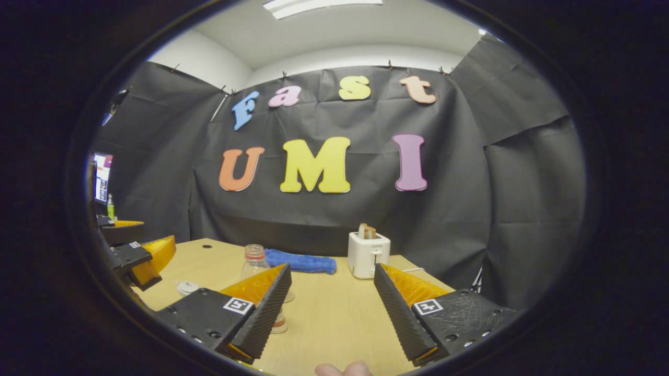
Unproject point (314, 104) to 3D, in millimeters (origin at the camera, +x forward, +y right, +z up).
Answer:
(897, -125, 610)

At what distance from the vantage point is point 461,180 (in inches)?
25.38

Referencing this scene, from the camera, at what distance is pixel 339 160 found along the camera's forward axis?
0.80m

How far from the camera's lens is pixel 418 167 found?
0.71 meters

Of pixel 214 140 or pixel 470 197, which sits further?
pixel 214 140

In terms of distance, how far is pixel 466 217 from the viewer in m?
0.62

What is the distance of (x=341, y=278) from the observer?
528 millimetres

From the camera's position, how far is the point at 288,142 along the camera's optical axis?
0.87 meters

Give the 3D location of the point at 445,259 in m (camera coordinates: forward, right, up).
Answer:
(0.635, 0.544, -0.379)

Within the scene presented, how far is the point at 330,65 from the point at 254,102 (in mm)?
732

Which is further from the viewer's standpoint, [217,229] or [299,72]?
[299,72]

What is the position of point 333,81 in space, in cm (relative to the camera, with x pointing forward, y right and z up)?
(92.7, -1.4, 87.7)

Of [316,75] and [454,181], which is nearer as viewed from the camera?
[454,181]

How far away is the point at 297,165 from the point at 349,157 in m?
0.27

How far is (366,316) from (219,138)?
4.635ft

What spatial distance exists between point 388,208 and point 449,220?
1.059ft

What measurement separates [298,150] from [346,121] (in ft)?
1.03

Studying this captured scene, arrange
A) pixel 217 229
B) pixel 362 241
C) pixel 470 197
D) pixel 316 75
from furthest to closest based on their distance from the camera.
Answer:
pixel 316 75, pixel 217 229, pixel 470 197, pixel 362 241

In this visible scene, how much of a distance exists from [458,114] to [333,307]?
1.16 metres

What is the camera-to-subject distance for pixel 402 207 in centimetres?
72.0

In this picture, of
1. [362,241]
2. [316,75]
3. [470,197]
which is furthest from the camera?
[316,75]

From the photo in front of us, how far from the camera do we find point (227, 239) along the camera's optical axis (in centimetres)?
80.8

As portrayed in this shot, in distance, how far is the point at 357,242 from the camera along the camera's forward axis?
0.54m
